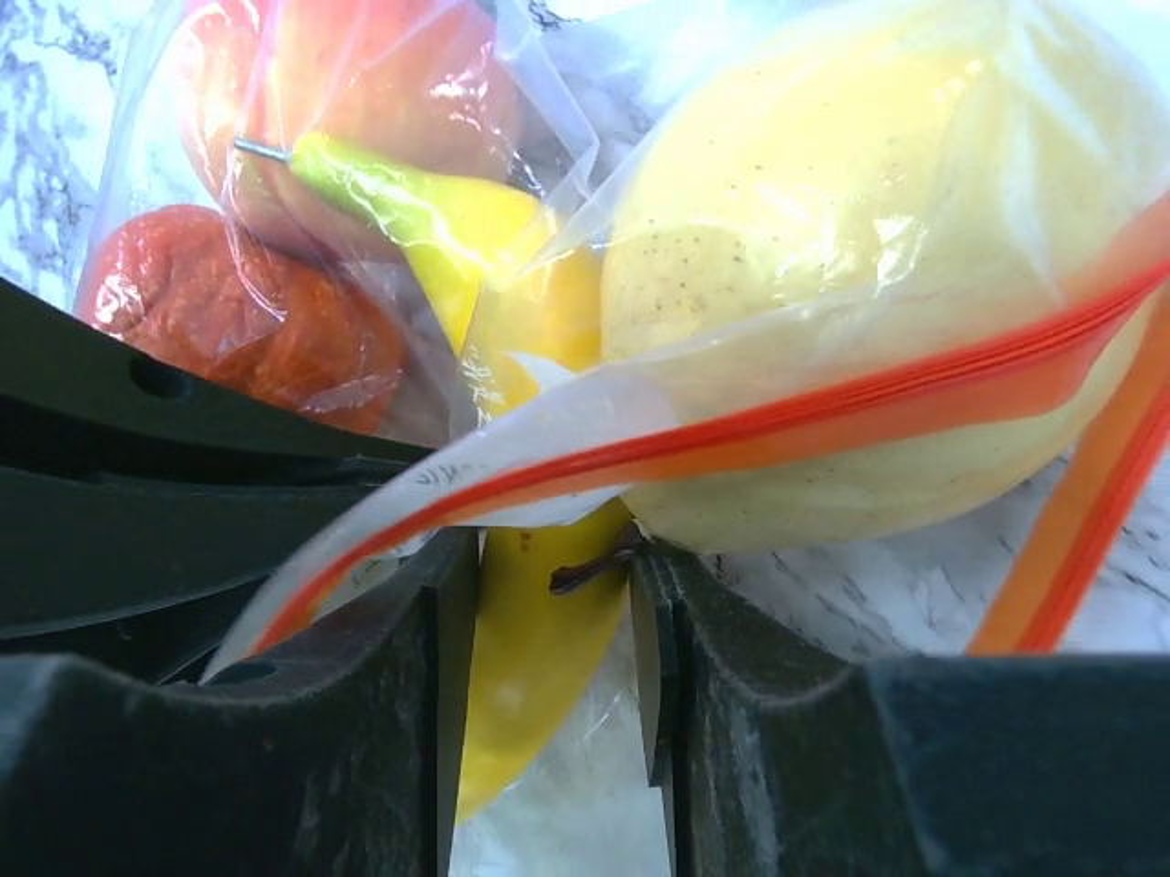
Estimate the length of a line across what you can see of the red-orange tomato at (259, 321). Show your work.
Real size ≈ 7.8 cm
Edge pixels: (103, 244), (394, 389)
Size in the image = √((394 - 103)² + (389 - 244)²) = 325 px
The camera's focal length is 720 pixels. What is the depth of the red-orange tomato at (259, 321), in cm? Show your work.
Depth = focal length · real size / size in the image = 720 · 7.8 / 325 = 17.3 cm
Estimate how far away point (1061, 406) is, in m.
0.095
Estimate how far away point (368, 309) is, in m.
0.177
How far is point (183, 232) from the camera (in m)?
0.169
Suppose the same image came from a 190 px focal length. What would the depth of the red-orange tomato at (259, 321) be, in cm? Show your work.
Depth = focal length · real size / size in the image = 190 · 7.8 / 325 = 4.6 cm
